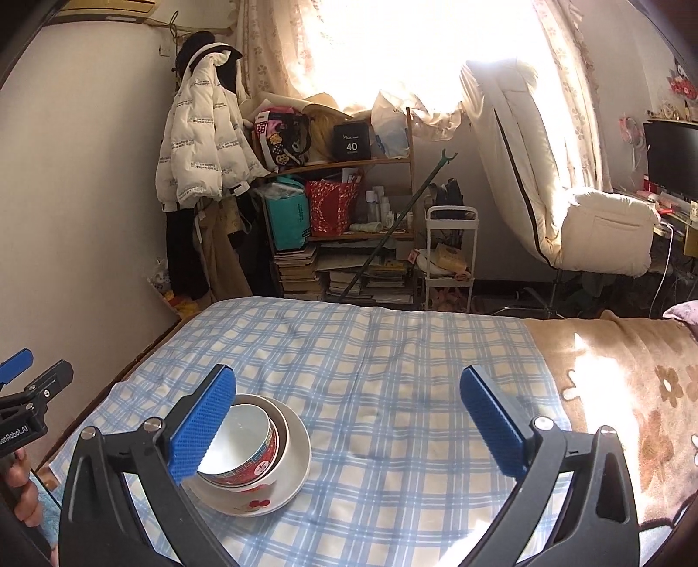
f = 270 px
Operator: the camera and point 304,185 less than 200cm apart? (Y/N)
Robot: Y
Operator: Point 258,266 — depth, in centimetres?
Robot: 136.6cm
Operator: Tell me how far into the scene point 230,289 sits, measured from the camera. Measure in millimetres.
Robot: 1261mm
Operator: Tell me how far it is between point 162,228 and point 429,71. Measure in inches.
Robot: 60.2in
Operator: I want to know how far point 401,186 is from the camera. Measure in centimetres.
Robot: 125.0cm
